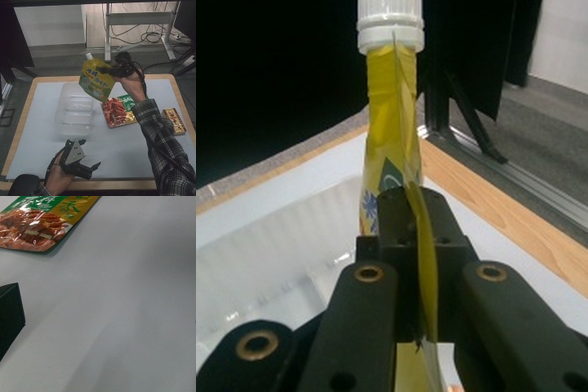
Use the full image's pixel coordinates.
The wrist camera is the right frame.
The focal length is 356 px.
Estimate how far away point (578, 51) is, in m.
1.493
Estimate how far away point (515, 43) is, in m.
1.674
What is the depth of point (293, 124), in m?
1.393
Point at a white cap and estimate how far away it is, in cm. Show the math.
Location: (391, 23)
Opposite edges: (356, 27), (423, 27)
Span in pixels = 423 - 356 = 67 px
Real span ≈ 2.2 cm
Depth = focal length · real span / span in pixels = 356 · 2.2 / 67 = 11.7 cm
